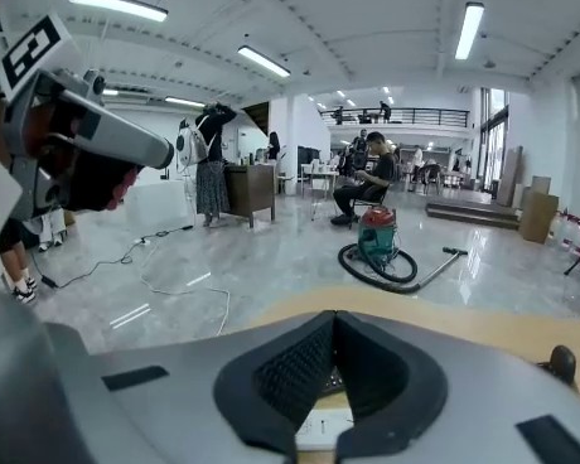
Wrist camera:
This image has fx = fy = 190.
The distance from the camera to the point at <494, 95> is 2.35 m.
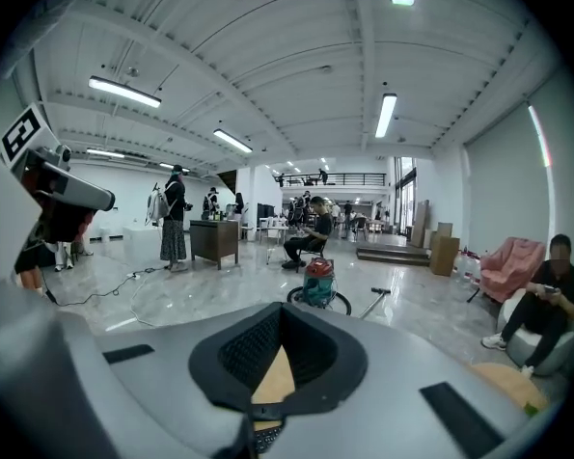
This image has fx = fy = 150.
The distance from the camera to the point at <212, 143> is 3.40 m.
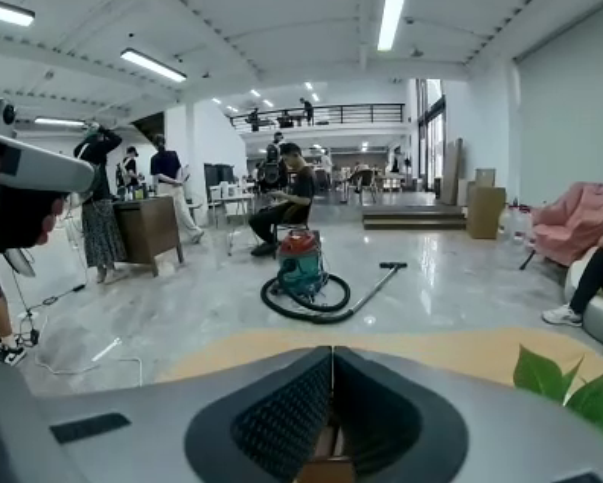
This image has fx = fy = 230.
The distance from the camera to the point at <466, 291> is 1.44 m.
